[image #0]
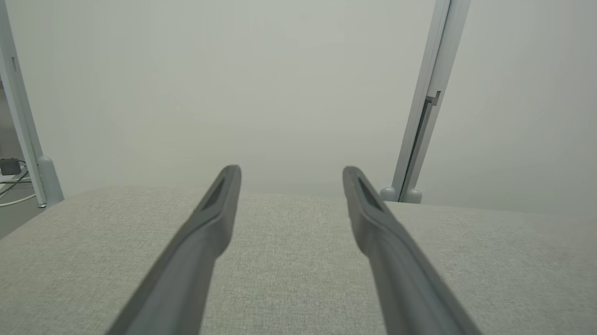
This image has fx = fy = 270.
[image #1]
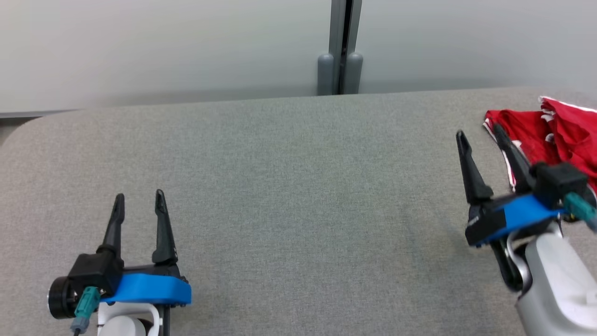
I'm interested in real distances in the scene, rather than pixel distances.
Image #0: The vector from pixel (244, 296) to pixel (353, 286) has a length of 10 cm.
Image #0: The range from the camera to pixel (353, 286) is 26 cm.
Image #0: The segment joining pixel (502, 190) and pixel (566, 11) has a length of 44 cm.
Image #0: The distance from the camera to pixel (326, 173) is 72 cm.
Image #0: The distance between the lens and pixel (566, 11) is 52 cm.
